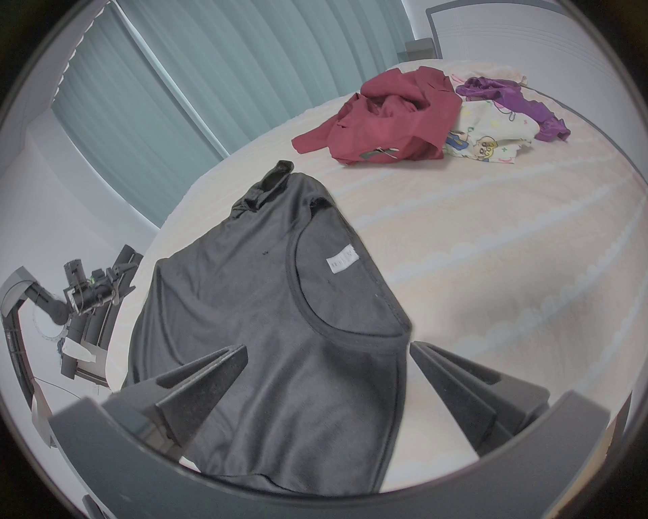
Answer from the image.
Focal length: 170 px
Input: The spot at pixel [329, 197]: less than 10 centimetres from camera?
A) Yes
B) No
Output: B
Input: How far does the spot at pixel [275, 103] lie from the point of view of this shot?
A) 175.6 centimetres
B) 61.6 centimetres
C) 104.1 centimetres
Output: C
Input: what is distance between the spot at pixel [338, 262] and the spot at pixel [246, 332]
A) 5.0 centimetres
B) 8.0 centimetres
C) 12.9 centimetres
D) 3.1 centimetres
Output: C
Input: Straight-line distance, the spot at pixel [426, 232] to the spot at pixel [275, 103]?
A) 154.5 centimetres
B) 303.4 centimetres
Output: A
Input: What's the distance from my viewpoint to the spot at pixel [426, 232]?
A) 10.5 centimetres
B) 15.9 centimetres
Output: B
